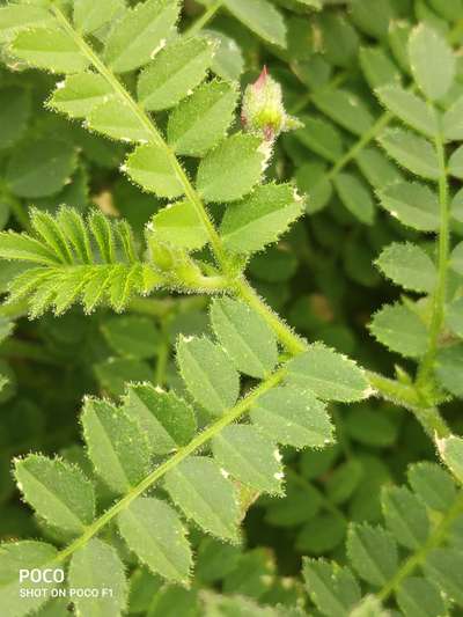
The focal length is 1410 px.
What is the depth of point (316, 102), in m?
0.243
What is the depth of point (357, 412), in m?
0.268
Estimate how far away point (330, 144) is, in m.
0.243
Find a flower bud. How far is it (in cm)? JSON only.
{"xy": [265, 109], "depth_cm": 20.2}
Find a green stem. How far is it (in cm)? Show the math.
Location: (151, 133)
Edge pixels: (56, 6), (225, 267)
Size in pixels = √((225 − 56)² + (267 − 6)²) = 311 px
Actual size ≈ 4.3 cm
Depth = focal length × actual size / size in pixels = 1410 × 4.3 / 311 = 19.5 cm
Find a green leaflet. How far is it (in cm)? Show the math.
Location: (115, 445)
Edge pixels: (94, 398), (133, 485)
Size in pixels = √((133 − 94)² + (485 − 398)²) = 95 px
Actual size ≈ 1.2 cm
Depth = focal length × actual size / size in pixels = 1410 × 1.2 / 95 = 17.8 cm
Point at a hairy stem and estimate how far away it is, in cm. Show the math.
Location: (440, 269)
Edge pixels: (424, 384), (440, 134)
Size in pixels = √((440 − 424)² + (384 − 134)²) = 251 px
Actual size ≈ 3.8 cm
Depth = focal length × actual size / size in pixels = 1410 × 3.8 / 251 = 21.3 cm
